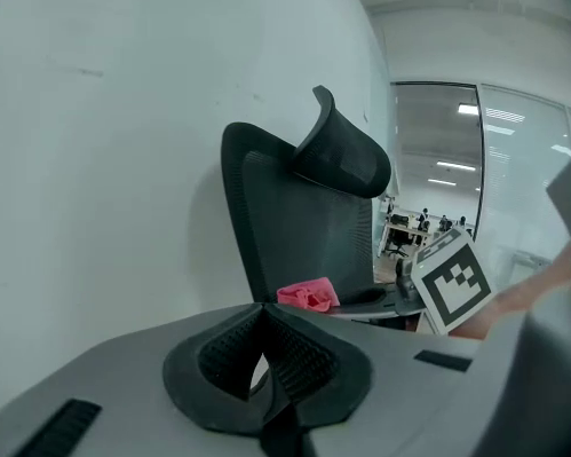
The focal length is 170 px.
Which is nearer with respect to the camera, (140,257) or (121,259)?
(121,259)

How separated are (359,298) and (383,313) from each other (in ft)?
0.26

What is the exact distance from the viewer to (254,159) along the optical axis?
0.25 m

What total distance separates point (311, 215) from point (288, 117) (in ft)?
0.80

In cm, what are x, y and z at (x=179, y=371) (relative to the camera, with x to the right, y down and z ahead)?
(-3.4, 5.0, 4.3)

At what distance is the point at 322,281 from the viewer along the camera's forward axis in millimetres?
216

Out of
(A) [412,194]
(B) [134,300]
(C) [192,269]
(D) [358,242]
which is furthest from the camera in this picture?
(A) [412,194]

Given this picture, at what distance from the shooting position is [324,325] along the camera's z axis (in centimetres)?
8.3

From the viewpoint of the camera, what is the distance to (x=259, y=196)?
24.5 cm

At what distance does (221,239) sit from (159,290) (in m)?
0.13

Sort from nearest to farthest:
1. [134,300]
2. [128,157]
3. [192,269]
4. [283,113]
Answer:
[128,157] → [134,300] → [192,269] → [283,113]

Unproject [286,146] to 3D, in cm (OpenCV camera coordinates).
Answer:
(0.5, -15.9, 31.4)

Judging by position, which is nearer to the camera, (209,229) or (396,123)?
(209,229)

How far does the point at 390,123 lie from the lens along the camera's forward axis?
50.03 inches

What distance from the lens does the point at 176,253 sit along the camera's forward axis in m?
0.23

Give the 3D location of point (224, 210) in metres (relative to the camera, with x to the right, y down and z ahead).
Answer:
(-0.105, -0.032, 0.287)

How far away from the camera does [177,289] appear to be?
244mm

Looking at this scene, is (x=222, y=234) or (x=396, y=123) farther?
(x=396, y=123)

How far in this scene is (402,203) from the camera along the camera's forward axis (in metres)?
6.06

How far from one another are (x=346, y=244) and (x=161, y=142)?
42.5 cm

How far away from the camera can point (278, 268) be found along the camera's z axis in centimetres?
26.4

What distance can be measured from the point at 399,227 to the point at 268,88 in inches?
181.16

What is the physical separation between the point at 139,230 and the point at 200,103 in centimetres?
20.9
